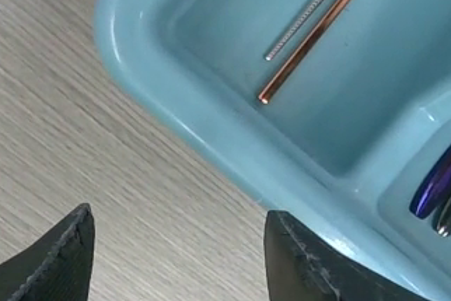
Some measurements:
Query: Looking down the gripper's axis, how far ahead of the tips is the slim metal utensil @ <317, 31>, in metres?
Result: 0.142 metres ahead.
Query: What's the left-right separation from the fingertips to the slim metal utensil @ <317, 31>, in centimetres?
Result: Close to 6.6 centimetres to the right.
